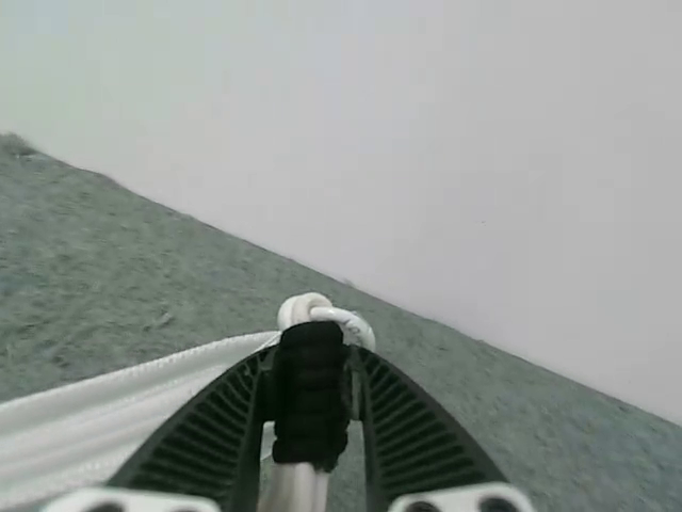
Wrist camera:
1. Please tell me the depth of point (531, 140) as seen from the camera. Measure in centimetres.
I'd estimate 41.8 cm.
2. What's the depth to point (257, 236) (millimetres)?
About 526 mm.
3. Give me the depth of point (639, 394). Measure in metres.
It's about 0.517 m away.
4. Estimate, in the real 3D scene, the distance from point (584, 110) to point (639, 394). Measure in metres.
~0.316 m
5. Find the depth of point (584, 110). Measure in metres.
Somewhere near 0.397 m.
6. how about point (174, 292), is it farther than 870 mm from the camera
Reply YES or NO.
NO
